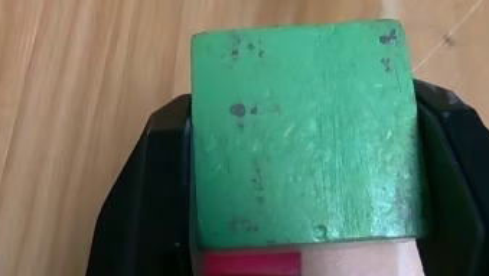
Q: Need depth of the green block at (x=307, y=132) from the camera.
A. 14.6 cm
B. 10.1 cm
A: B.
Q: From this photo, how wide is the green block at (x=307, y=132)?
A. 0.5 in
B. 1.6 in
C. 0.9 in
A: B.
